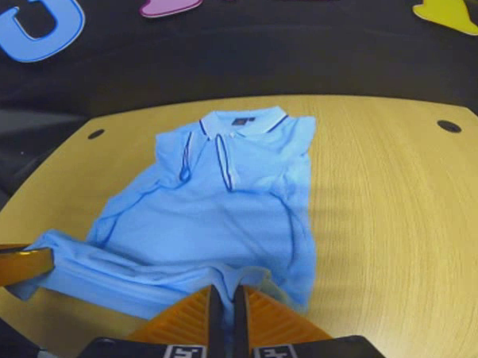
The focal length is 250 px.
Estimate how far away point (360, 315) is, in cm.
20.3
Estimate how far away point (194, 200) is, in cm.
38.1
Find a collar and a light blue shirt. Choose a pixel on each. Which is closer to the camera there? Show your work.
Collar: pixel (246, 122), depth ≈ 50.5 cm
Light blue shirt: pixel (204, 224), depth ≈ 34.4 cm
Depths: 34.4 < 50.5
Closer: light blue shirt
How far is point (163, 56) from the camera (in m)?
0.54
